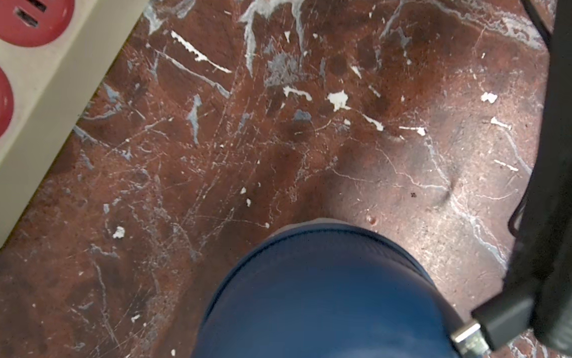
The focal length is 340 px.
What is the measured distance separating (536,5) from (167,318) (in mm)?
249

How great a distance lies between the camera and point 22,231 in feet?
0.60

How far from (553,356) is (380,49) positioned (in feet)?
0.64

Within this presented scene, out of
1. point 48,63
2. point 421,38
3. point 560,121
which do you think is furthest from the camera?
point 421,38

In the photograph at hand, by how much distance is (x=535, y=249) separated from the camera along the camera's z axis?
68mm

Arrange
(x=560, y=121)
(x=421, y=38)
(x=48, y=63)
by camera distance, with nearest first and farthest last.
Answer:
(x=560, y=121), (x=48, y=63), (x=421, y=38)

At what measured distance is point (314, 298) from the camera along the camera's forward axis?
76mm

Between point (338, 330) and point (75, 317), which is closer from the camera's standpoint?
point (338, 330)

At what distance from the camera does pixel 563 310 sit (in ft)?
0.20

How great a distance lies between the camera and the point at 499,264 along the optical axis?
0.571 feet

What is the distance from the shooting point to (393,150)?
17.6 cm

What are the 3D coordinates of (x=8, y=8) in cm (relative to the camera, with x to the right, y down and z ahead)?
(-10.3, -5.9, 15.0)

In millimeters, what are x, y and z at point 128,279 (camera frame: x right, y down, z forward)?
(-79, 49, 181)

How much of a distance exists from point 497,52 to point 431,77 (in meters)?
0.04

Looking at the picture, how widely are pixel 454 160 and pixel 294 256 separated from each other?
0.12 meters

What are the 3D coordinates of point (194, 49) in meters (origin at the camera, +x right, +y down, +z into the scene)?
(-0.043, -0.058, 0.179)

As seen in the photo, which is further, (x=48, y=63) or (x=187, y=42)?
(x=187, y=42)

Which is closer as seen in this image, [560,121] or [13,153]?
[560,121]

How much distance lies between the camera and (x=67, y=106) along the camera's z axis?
0.552 feet

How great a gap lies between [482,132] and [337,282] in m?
0.14

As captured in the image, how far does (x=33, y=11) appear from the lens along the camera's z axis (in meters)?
0.15

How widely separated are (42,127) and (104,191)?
35mm

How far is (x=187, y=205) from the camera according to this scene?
0.590ft
